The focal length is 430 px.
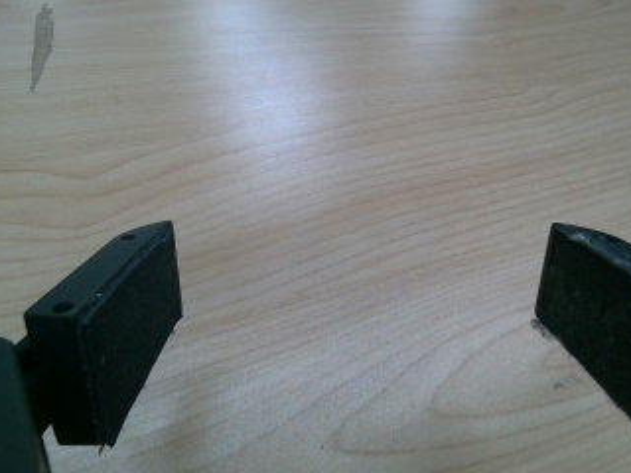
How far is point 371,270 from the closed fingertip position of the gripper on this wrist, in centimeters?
3.6

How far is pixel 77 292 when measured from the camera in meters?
0.07

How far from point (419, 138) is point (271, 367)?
126 mm

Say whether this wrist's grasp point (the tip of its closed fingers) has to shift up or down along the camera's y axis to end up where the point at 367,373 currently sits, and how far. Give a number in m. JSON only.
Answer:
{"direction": "down", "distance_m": 0.037}

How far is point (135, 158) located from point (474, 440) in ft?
0.50

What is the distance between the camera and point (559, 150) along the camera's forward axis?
19.9 cm

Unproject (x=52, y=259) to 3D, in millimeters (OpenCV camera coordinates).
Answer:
(-84, 7, 136)

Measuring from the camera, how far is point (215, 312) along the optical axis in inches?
5.09

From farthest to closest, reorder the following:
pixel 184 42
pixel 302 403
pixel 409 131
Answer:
pixel 184 42
pixel 409 131
pixel 302 403

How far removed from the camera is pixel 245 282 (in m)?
0.14

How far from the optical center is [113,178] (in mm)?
162

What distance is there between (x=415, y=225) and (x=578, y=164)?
9.4 cm

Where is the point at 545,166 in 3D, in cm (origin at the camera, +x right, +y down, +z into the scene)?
(10.3, -3.1, 19.1)

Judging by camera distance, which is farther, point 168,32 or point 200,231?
point 168,32

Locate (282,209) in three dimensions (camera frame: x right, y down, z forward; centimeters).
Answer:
(-1.2, -1.0, 15.9)

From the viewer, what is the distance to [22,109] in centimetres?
18.3

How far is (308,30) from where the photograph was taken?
0.835 feet

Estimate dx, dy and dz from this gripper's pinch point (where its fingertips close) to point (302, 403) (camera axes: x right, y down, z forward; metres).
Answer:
(-0.013, 0.043, 0.003)

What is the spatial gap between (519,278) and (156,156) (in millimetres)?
144

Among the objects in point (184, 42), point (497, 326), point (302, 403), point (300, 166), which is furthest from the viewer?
point (184, 42)

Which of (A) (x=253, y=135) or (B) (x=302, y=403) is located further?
(A) (x=253, y=135)

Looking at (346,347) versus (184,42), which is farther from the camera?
(184,42)

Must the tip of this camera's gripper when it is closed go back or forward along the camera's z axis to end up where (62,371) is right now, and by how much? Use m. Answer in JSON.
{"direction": "back", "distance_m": 0.049}

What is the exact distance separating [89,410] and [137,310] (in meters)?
0.02

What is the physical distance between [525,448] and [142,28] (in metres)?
0.26

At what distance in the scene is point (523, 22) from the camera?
0.960 ft

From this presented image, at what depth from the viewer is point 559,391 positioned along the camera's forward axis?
0.12 meters
